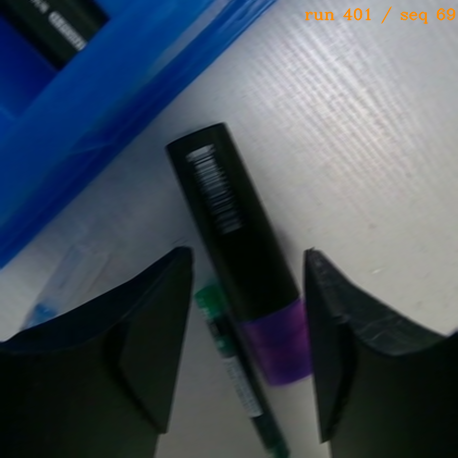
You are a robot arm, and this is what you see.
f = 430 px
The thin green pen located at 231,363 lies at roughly 17.7cm from the camera.
